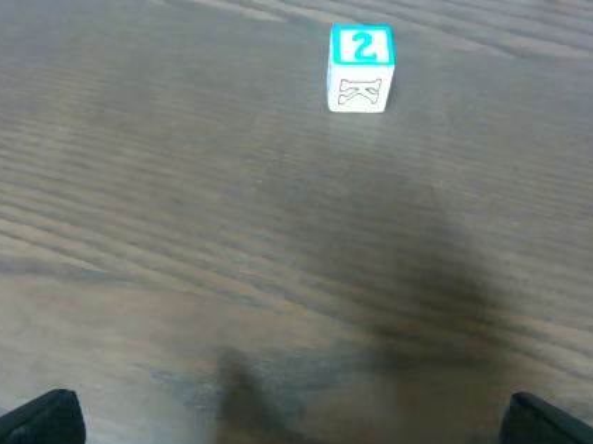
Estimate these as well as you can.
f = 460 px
- How far is it, along the gripper's heading, from the fingertips to the pale cube @ x=361, y=42?
A) 17 cm B) 11 cm
- A)
- In the tool frame, what is the left/right and up/down move toward the pale cube @ x=361, y=42?
A) 4 cm to the left and 7 cm up B) 4 cm to the right and 7 cm down C) 4 cm to the left and 7 cm down D) 4 cm to the right and 7 cm up
- D)
